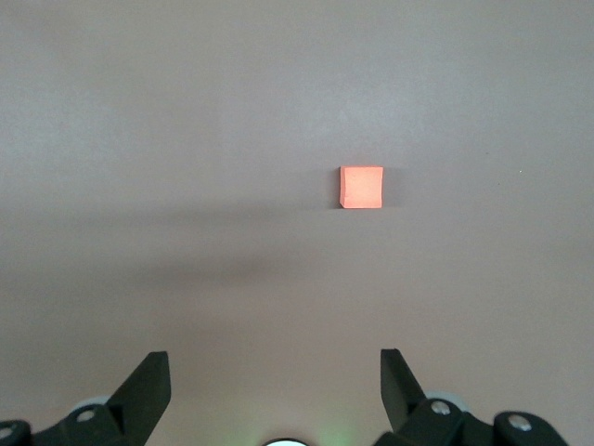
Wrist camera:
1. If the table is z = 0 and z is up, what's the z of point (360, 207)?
Around 1.1 in.
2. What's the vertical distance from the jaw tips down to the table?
Around 18.0 in.
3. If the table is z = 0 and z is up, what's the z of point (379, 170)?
Around 1.0 in.
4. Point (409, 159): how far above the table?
Around 0.0 in.
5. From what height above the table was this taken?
Around 23.8 in.
